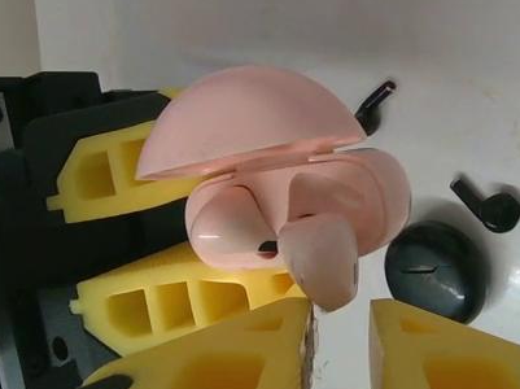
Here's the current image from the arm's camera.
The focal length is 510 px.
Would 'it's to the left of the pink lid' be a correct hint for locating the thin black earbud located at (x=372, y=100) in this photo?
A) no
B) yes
A
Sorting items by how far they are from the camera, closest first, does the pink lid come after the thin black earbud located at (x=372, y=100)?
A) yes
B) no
B
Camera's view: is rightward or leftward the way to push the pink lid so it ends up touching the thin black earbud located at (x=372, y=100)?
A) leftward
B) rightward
B
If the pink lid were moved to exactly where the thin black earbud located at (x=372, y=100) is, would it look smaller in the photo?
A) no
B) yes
B
